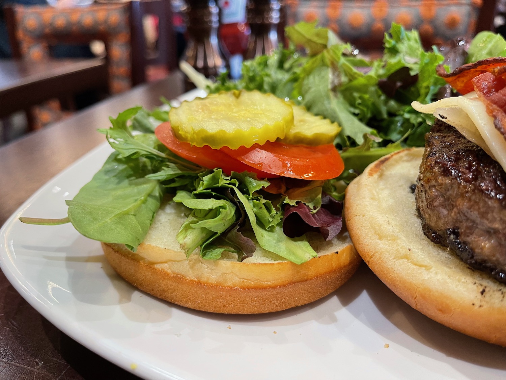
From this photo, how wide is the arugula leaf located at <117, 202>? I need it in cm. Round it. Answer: approximately 4 cm
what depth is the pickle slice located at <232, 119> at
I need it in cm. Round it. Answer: approximately 23 cm
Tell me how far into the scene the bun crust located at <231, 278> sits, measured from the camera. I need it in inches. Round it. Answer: approximately 8 in
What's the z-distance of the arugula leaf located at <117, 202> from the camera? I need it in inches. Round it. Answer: approximately 9 in
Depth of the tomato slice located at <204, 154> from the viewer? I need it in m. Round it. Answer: approximately 0.23 m
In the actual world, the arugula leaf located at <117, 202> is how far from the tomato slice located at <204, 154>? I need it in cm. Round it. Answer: approximately 4 cm
